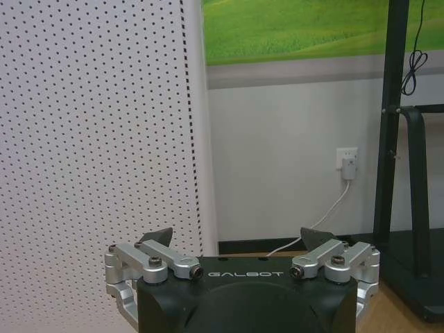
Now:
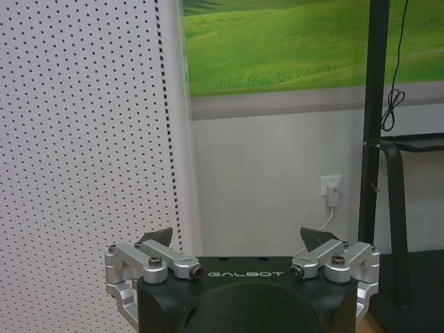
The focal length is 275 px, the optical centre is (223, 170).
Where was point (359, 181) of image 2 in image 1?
[377, 154]
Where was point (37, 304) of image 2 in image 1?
[53, 252]
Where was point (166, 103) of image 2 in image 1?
[184, 43]
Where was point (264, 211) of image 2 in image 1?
[278, 185]
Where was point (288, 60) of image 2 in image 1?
[304, 26]
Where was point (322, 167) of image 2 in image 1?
[338, 139]
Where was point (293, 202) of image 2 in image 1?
[307, 175]
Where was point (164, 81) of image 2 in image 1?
[182, 20]
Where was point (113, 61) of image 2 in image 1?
out of view
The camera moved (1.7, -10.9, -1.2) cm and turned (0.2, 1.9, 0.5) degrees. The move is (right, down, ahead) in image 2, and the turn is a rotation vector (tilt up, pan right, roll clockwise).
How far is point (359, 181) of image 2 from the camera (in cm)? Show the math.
Match in image 1: (377, 154)
Lens distortion: small
Corrected for the turn = (377, 154) rotated by (-0.2, -1.9, -0.5) degrees = (365, 154)
Parallax in y = 154 - 181 = -27 px
Pixels from centre = 154 - 170 = -16 px
Depth = (focal length · move down - pixels from centre · move ahead) / parallax = (275 · (-10.9) - (-16) · (-1.2)) / (-27) = (-2997.5 - 19.2) / (-27) = -3016.7 / (-27) = 111.7 cm
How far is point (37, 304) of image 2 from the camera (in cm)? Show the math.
Match in image 1: (53, 252)
Lens distortion: small
Corrected for the turn = (53, 252) rotated by (-0.2, -1.9, -0.5) degrees = (41, 256)
Parallax in y = 256 - 304 = -48 px
Pixels from centre = 256 - 170 = 86 px
Depth = (focal length · move down - pixels from centre · move ahead) / parallax = (275 · (-10.9) - 86 · (-1.2)) / (-48) = (-2997.5 - (-103.2)) / (-48) = -2894.3 / (-48) = 60.3 cm
